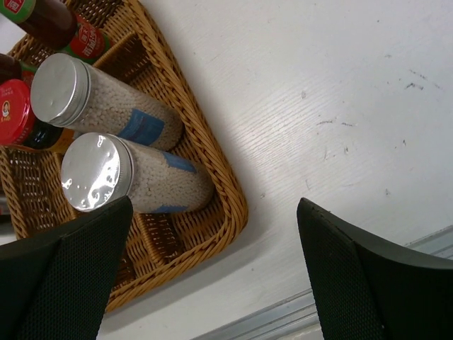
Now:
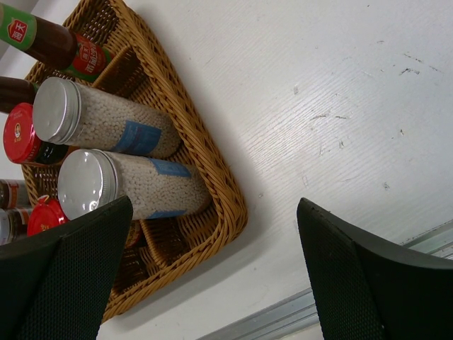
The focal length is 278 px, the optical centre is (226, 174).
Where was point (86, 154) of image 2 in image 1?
[101, 137]
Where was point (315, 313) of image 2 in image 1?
[313, 313]
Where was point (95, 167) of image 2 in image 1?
[112, 152]
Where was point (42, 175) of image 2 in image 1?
[18, 162]
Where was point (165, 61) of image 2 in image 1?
[169, 53]
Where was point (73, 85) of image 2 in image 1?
[83, 64]
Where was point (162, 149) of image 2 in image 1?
[162, 142]
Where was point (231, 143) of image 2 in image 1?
[234, 142]
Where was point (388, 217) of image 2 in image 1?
[388, 222]
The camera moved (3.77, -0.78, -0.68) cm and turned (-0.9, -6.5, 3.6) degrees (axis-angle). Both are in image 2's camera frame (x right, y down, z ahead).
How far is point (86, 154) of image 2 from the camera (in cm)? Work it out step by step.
In image 1: (101, 137)
Lens distortion: small
With the camera's turn undone = (101, 137) rotated by (0.9, 6.5, -3.6) degrees = (135, 141)
Shift in x = 135 - 86 = 49 px
Pixels from centre = 135 - 226 = -91 px
Depth = (focal length * move right - pixels from centre * move ahead) / shift = (278 * 3.77 - (-91) * (-0.68)) / 49 = (1048.06 - 61.88) / 49 = 986.18 / 49 = 20.1 cm
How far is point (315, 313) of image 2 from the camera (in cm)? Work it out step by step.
In image 1: (313, 313)
Lens distortion: small
With the camera's turn undone = (313, 313) rotated by (0.9, 6.5, -3.6) degrees = (357, 307)
Shift in x = 357 - 315 = 42 px
Pixels from centre = 357 - 226 = 131 px
Depth = (focal length * move right - pixels from centre * move ahead) / shift = (278 * 3.77 - 131 * (-0.68)) / 42 = (1048.06 - (-89.08)) / 42 = 1137.14 / 42 = 27.1 cm
